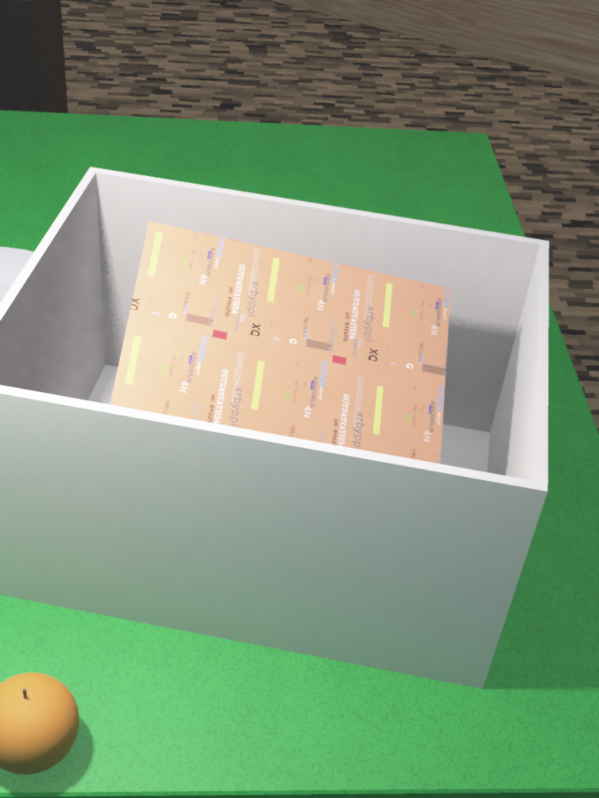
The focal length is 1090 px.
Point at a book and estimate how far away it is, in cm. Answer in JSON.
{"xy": [285, 345], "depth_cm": 80.6}
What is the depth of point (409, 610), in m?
0.795
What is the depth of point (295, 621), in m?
0.826
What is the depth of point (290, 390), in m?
0.791
